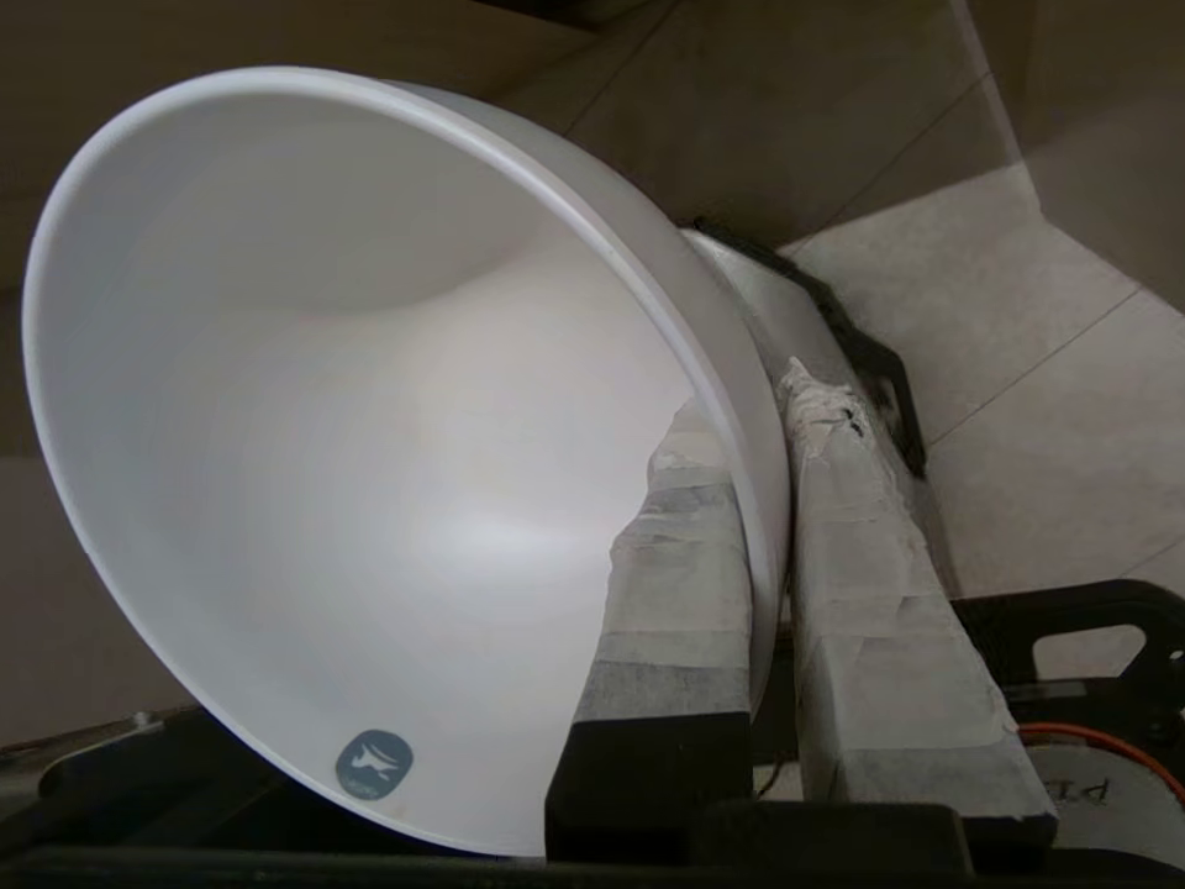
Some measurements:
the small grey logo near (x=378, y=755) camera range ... 14.4 cm
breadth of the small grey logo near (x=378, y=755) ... 1.2 cm
